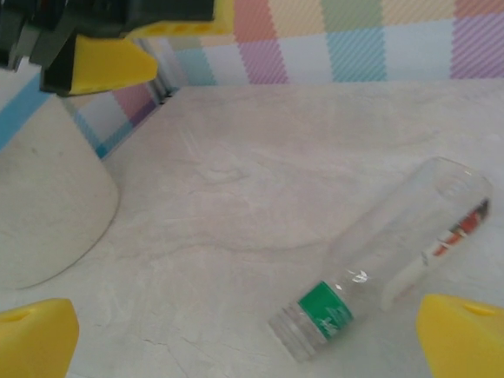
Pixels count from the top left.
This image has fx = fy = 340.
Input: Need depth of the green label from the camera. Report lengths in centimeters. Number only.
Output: 25.4
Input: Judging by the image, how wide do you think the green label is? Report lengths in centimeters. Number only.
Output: 3.4
